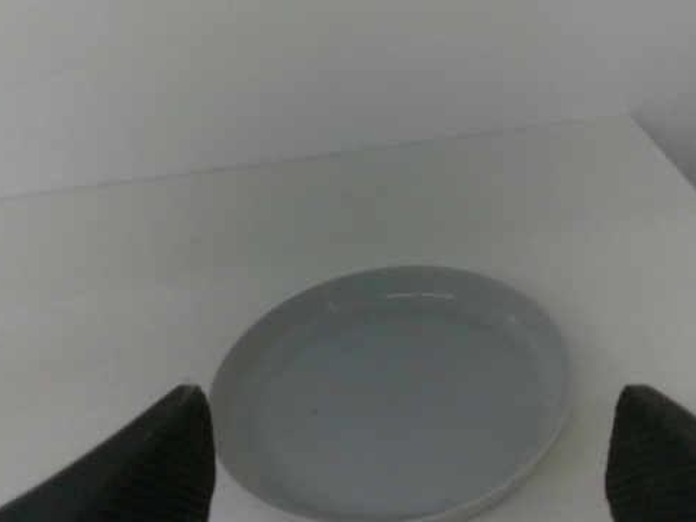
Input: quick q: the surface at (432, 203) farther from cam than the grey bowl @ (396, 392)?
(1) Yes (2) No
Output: 1
